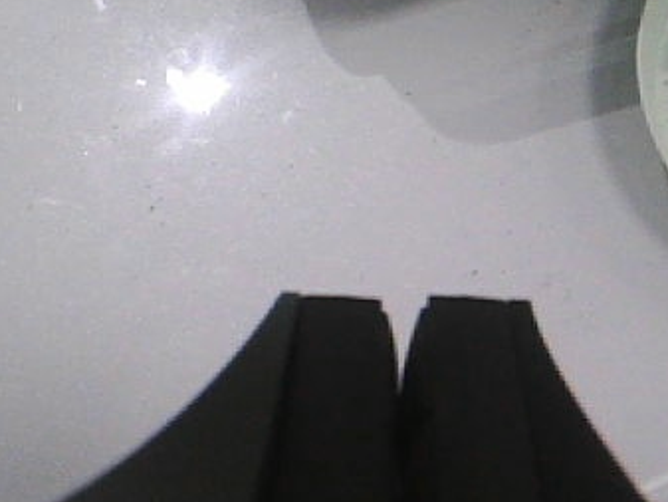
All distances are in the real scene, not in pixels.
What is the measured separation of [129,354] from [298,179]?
89 millimetres

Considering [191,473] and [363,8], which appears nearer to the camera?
[191,473]

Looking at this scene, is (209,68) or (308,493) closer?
(308,493)

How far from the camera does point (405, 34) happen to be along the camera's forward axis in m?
0.392

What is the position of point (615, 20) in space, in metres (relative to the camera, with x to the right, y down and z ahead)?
(0.114, -0.093, 0.380)

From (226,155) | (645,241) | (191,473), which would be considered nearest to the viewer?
(191,473)

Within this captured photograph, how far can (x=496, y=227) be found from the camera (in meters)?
0.363

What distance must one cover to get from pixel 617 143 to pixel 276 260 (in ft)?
0.452

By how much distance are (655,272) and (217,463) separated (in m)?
0.296

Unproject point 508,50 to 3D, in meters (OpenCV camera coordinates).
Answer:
(0.070, -0.081, 0.384)

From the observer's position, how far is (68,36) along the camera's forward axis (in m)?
0.413

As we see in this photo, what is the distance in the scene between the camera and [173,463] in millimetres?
81

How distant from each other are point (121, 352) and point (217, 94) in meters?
0.108

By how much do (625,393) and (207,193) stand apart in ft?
0.566

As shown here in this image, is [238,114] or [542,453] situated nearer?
[542,453]

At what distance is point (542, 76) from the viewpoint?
14.89 inches

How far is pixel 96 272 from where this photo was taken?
1.243 feet

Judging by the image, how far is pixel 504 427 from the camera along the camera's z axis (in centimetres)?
8.9

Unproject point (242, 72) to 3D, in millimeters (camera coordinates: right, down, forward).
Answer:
(-38, -73, 397)

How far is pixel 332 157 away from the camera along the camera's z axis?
0.381 metres

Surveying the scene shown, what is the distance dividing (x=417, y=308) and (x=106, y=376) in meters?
0.115

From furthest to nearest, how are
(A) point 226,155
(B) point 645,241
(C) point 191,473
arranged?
(A) point 226,155, (B) point 645,241, (C) point 191,473

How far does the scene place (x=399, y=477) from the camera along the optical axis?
0.091 meters
